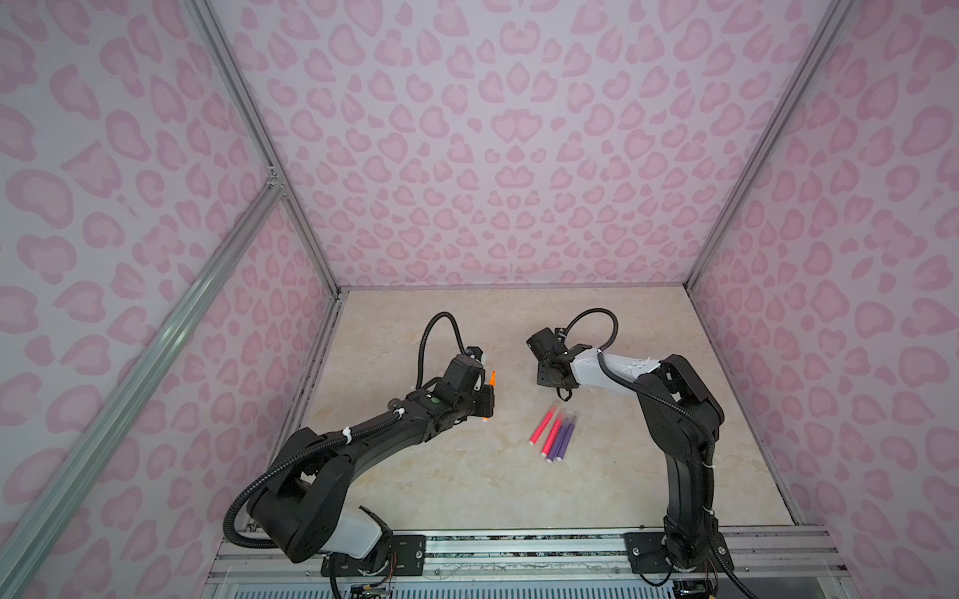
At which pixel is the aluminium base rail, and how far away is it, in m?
(636, 554), 0.746 m
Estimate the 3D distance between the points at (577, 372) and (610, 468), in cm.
30.7
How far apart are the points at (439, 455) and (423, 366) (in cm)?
30.0
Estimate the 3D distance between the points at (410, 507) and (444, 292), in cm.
64.9
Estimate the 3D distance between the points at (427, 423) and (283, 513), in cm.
22.3
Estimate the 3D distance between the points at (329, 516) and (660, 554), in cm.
65.1
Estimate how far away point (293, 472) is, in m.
0.482
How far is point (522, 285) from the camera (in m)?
1.264
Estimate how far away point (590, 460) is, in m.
0.873
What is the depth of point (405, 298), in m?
1.222
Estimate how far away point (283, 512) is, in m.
0.436
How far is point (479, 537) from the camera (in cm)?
78.3
